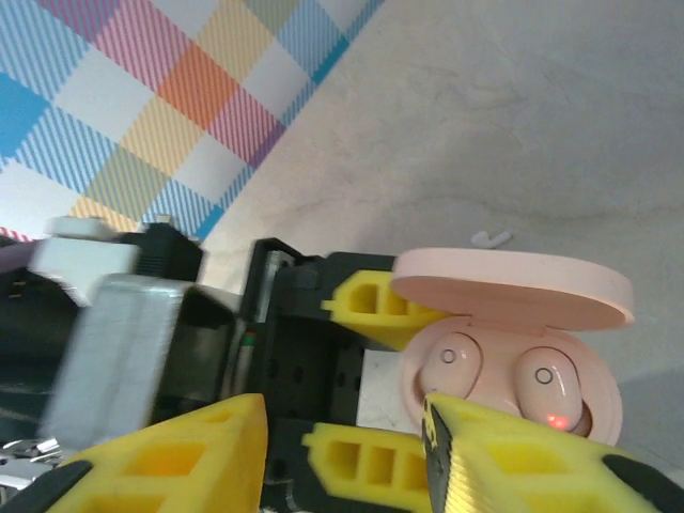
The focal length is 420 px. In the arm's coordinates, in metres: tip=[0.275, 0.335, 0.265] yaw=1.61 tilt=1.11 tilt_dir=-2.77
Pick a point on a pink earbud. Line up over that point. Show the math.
Pink earbud: at (547, 382)
Spot straight below the gripper: (420, 438)
Offset right in the picture ~ 0.038 m
Offset up in the picture ~ 0.010 m
Picture right, in the arm's axes = (cos(yaw), sin(yaw)) = (cos(1.61), sin(1.61)) = (-0.039, 0.999)
Picture up, in the arm's axes = (-sin(yaw), cos(yaw)) = (-0.999, -0.039)
Move = offset right * picture right + offset up * picture up = 0.038 * (-0.039, 0.999) + 0.010 * (-0.999, -0.039) = (-0.011, 0.038) m
New position = tip + move = (0.275, 0.335) + (-0.011, 0.038) = (0.264, 0.373) m
Length of the move = sqrt((-0.011)**2 + 0.038**2) = 0.040 m
Lined up to begin with (within 0.02 m)? 0.040 >= 0.02, so no
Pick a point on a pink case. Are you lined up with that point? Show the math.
Pink case: at (514, 301)
Spot straight below the gripper: (420, 438)
Offset right in the picture ~ 0.037 m
Offset up in the picture ~ 0.027 m
Picture right, in the arm's axes = (cos(yaw), sin(yaw)) = (cos(1.61), sin(1.61)) = (-0.039, 0.999)
Picture up, in the arm's axes = (-sin(yaw), cos(yaw)) = (-0.999, -0.039)
Move = offset right * picture right + offset up * picture up = 0.037 * (-0.039, 0.999) + 0.027 * (-0.999, -0.039) = (-0.028, 0.036) m
New position = tip + move = (0.275, 0.335) + (-0.028, 0.036) = (0.247, 0.371) m
Length of the move = sqrt((-0.028)**2 + 0.036**2) = 0.046 m
Lined up (within 0.02 m)? 0.046 >= 0.02, so no
